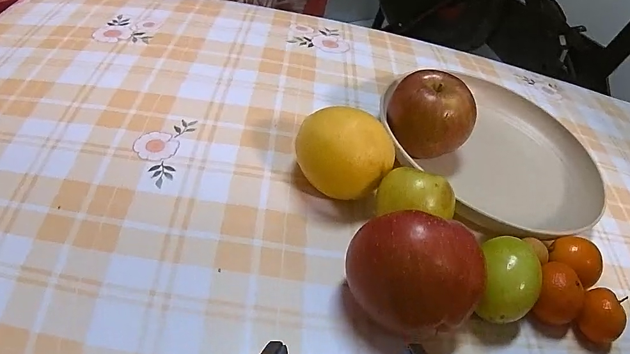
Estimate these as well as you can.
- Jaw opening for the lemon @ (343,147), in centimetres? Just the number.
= 5.5
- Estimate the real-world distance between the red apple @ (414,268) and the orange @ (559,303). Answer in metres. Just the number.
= 0.109
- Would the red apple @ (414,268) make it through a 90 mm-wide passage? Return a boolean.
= true
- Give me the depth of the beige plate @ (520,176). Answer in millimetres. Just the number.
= 369
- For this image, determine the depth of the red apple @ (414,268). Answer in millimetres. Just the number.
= 212
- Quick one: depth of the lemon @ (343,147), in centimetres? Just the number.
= 26.9
